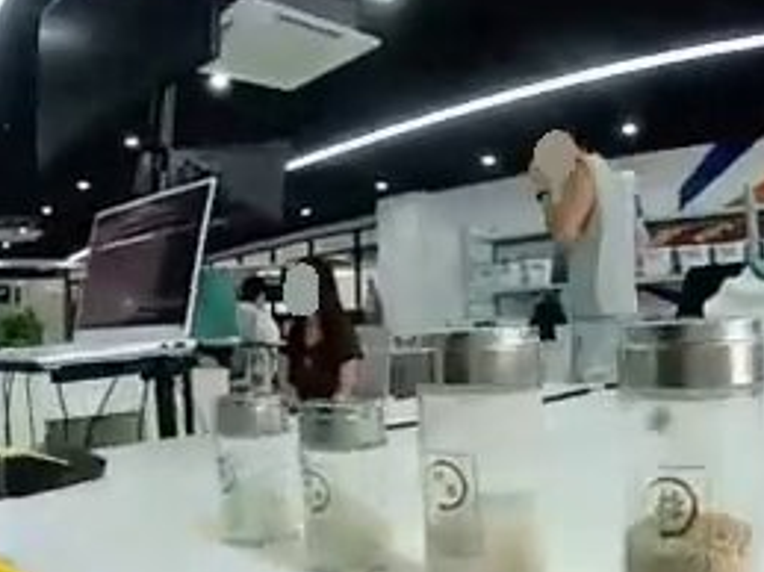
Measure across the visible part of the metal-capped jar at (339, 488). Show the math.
Actual span: about 4.0 cm
Endpoints: (305, 491), (384, 486)
Span in the image = sqrt((384 - 305)^2 + (491 - 486)^2) = 79 px
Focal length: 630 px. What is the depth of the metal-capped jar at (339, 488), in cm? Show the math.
Depth = focal length * actual span / span in the image = 630 * 4.0 / 79 = 31.9 cm
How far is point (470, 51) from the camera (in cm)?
412.4
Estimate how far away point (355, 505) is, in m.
0.297
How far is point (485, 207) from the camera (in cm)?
601.0
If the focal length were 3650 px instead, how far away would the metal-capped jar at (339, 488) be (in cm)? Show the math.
Depth = focal length * actual span / span in the image = 3650 * 4.0 / 79 = 184.8 cm
